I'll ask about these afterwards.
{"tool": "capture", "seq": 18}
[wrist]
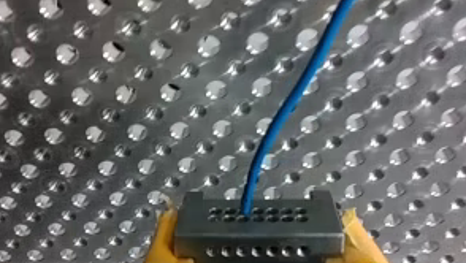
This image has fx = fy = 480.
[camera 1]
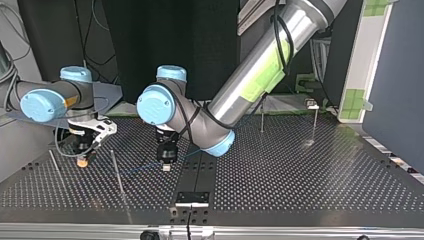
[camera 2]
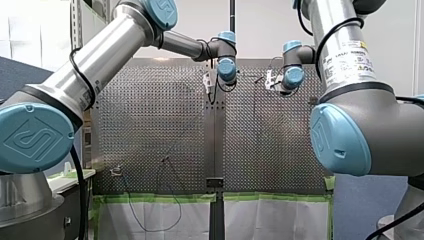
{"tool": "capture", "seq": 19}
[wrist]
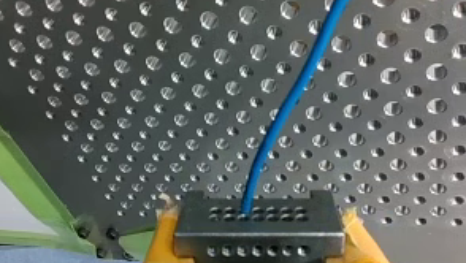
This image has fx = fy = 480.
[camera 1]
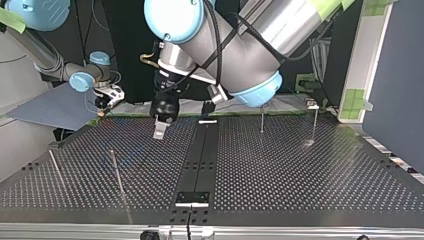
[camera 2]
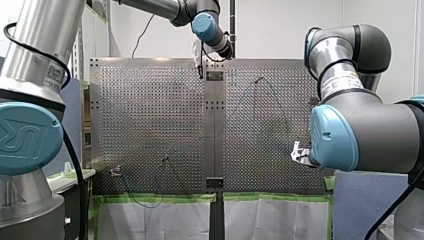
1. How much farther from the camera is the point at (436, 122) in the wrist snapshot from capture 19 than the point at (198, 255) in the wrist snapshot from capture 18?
0.121 metres
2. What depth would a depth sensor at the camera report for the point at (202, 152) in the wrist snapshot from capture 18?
0.228 metres
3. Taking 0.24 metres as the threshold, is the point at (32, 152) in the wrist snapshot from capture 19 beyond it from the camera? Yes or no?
Yes
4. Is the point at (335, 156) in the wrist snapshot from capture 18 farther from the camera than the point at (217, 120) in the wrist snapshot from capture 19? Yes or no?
No
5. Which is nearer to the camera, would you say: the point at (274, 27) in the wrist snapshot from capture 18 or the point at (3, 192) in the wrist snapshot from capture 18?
The point at (274, 27) in the wrist snapshot from capture 18
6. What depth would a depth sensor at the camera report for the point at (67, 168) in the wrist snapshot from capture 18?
0.242 metres
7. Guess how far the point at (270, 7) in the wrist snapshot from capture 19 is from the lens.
0.220 metres
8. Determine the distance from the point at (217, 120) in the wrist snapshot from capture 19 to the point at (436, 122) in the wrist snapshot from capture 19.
0.119 metres
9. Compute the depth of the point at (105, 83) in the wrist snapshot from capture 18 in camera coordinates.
0.212 metres
